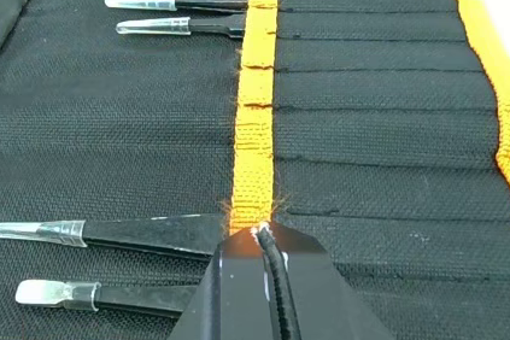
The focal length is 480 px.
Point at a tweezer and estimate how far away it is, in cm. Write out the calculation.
Location: (216, 24)
Edge pixels: (117, 26), (245, 26)
Size in the image = 245 - 117 = 128 px
Real size: about 4.4 cm
Depth = focal length * real size / size in the image = 480 * 4.4 / 128 = 16.5 cm
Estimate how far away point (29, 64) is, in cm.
15.6
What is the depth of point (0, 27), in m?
0.16
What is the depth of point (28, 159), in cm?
13.0
